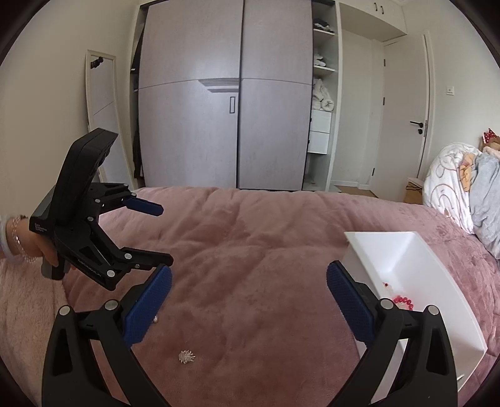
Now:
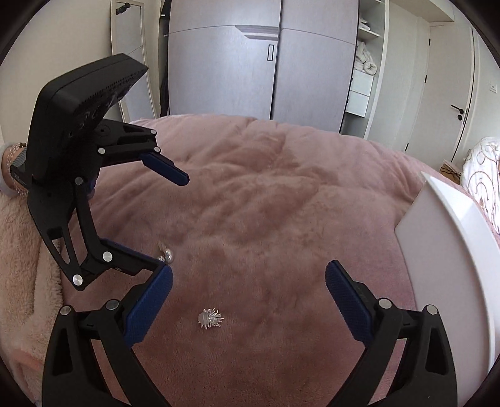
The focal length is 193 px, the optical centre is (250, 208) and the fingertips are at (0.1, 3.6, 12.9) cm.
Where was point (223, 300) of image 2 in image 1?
[194, 344]
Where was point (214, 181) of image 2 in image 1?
[181, 258]
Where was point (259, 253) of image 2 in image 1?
[217, 312]
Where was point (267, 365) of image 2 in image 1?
[227, 384]
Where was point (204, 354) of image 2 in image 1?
[185, 378]
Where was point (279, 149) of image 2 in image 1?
[233, 220]
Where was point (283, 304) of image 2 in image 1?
[235, 345]
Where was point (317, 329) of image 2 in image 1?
[261, 360]
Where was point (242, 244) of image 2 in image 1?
[204, 306]
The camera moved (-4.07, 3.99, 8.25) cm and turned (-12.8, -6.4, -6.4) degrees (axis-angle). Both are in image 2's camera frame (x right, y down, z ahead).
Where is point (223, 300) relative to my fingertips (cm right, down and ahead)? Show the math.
Match in image 1: (194, 344)
Lens distortion: too large to triangulate
Estimated depth ≈ 15.0 cm
Right of the camera ≈ -2.2 cm
Down from the camera ≈ 7.9 cm
From the fingertips = (right, down, depth) − fingertips = (-2.2, 7.9, 15.0) − (0.1, 3.6, 12.9) = (-2.3, 4.3, 2.1) cm
Between the fingers? no
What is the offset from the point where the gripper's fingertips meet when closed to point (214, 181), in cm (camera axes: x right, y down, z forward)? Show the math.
Match in image 1: (181, 258)
Lens distortion: too large to triangulate
Estimated depth ≈ 26.0 cm
Right of the camera = (x − centre x) × depth ÷ focal length = (214 − 250) × 26.0 ÷ 193 = -4.8 cm
Down from the camera = (y − centre y) × depth ÷ focal length = (181 − 208) × 26.0 ÷ 193 = -3.6 cm
From the fingertips = (right, down, depth) − fingertips = (-4.8, -3.6, 26.0) − (0.1, 3.6, 12.9) = (-4.9, -7.2, 13.1) cm
Between the fingers? no
